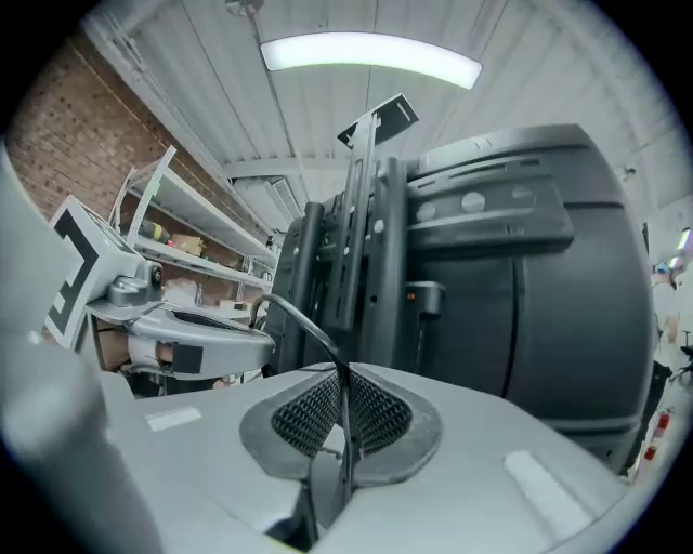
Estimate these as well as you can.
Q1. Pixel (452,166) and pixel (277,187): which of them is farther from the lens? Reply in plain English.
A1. Pixel (277,187), it's more distant.

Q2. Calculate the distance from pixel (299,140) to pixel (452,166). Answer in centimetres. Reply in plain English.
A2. Looks like 185.9 centimetres.

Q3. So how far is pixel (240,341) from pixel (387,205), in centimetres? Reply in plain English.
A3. 21.4 centimetres or so.

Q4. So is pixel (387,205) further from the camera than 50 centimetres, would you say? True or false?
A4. False

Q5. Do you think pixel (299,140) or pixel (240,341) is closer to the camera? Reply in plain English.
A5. Pixel (240,341) sits closer.

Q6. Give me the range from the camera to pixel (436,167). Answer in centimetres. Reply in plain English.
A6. It's about 30.1 centimetres away.

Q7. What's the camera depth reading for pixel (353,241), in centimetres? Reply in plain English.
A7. 29.2 centimetres from the camera.

